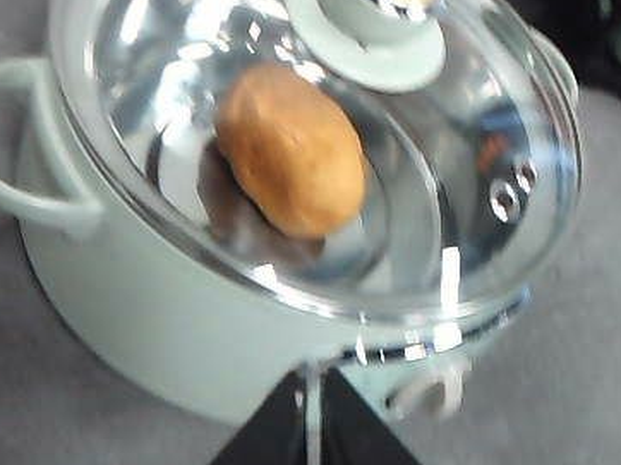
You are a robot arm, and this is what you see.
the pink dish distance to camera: No pink dish in this image.
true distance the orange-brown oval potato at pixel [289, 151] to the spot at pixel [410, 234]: 11 cm.
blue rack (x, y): No blue rack visible.
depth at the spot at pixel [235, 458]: 10 cm.
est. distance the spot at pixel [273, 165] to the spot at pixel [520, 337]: 21 cm.
